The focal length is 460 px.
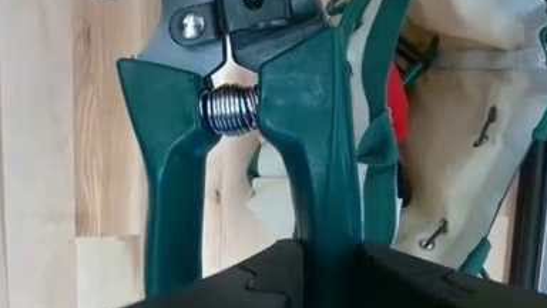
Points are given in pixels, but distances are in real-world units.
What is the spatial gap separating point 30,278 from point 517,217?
0.433 m

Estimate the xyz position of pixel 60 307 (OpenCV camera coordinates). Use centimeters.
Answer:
(-15.1, 10.9, 32.5)

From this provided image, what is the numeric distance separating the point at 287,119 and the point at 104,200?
271mm

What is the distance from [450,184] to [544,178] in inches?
8.21

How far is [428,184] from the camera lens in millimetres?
315

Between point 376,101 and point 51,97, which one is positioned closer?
point 376,101

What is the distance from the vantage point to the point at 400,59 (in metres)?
0.383

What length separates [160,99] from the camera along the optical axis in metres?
0.103

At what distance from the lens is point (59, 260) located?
1.060 ft

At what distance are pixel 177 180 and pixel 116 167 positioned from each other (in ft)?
0.804

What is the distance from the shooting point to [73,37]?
31.8 centimetres

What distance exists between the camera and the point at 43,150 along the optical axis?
1.037ft

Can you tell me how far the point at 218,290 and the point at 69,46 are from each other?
11.91 inches

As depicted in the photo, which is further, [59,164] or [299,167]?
[59,164]

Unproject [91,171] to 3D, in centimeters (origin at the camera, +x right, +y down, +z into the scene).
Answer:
(-12.7, 1.3, 32.7)

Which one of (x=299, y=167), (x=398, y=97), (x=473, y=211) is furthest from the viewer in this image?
(x=398, y=97)

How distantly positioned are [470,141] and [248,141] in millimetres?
161

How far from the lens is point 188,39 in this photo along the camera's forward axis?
3.91 inches

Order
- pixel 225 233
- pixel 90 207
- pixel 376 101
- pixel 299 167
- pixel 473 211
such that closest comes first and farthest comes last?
pixel 299 167 → pixel 376 101 → pixel 473 211 → pixel 90 207 → pixel 225 233

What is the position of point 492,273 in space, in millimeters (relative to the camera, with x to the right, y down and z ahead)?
(218, 118, 447)

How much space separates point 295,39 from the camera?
0.304 ft

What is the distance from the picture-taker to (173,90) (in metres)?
0.103

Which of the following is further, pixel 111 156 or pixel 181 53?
pixel 111 156
